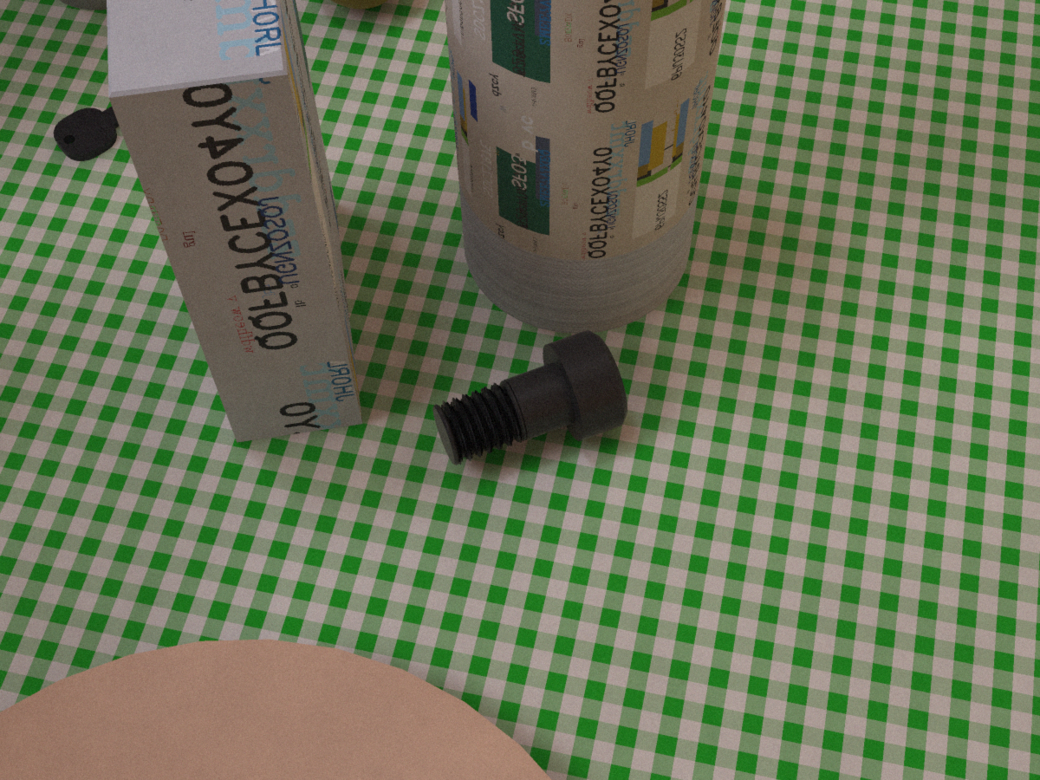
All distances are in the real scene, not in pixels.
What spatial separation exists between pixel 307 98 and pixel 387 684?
0.16 metres

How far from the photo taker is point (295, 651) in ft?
1.31

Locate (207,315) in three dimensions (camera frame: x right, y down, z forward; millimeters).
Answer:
(-84, -20, 390)

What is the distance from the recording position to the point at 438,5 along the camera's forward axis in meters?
0.55

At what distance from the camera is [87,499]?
440 millimetres

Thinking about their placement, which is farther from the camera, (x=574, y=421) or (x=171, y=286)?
(x=171, y=286)

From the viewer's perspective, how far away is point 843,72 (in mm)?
526

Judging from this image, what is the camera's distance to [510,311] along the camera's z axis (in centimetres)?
47.1

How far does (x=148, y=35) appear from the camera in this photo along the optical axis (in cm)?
32.5

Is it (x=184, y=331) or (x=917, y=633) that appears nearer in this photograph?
(x=917, y=633)

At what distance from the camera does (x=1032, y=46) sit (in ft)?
1.74

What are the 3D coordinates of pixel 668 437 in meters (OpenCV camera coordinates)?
(0.046, 0.015, 0.449)

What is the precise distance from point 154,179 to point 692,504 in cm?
18.7

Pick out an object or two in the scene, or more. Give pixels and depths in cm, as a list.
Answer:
- key (87, 133): 51.1 cm
- bolt (539, 401): 42.8 cm

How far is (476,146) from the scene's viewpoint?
41.4cm

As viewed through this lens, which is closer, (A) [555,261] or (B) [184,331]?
(A) [555,261]

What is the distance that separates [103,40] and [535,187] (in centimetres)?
21.7

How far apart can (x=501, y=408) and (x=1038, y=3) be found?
0.898 ft
